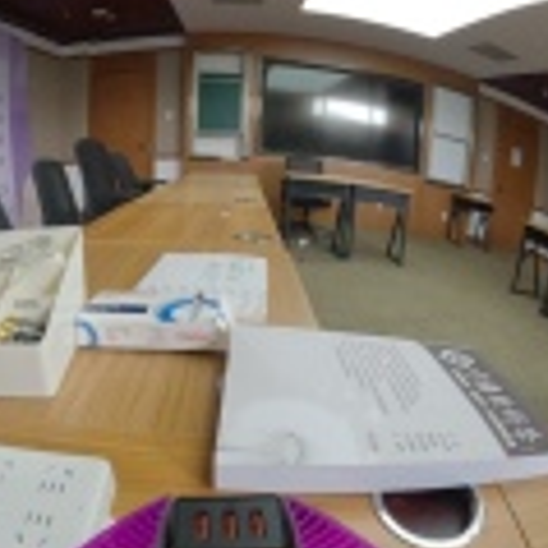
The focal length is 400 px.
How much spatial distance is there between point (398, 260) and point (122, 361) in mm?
3852

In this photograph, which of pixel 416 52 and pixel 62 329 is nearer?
pixel 62 329

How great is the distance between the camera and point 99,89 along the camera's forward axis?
15.679 ft

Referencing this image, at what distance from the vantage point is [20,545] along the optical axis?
13.2 cm

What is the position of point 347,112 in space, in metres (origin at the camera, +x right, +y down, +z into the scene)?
(1.033, -2.236, 5.158)

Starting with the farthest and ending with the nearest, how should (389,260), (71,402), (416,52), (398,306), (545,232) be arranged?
(416,52)
(389,260)
(545,232)
(398,306)
(71,402)

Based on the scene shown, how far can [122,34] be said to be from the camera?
4437 millimetres

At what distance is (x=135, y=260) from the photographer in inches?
27.47

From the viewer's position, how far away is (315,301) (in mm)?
2690

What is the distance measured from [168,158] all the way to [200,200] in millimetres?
4112

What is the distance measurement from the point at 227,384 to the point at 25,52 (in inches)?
193.23

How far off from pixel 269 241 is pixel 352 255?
3.253 meters

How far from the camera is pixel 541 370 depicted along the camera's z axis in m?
2.077

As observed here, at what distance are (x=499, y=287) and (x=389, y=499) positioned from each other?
417.8 centimetres

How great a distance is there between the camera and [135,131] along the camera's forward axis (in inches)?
197.80

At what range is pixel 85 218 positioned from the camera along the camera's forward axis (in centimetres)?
198.6

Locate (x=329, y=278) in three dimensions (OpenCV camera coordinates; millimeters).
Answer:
(441, 27, 3207)

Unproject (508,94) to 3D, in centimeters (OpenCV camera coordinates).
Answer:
(388.6, -314.8, 522.7)

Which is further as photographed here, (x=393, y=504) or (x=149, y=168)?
(x=149, y=168)

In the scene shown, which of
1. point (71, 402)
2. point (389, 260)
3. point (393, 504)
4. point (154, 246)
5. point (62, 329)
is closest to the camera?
point (393, 504)

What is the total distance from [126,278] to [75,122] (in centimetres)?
536.3

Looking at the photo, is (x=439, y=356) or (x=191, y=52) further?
(x=191, y=52)

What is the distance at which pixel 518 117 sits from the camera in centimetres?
544.2
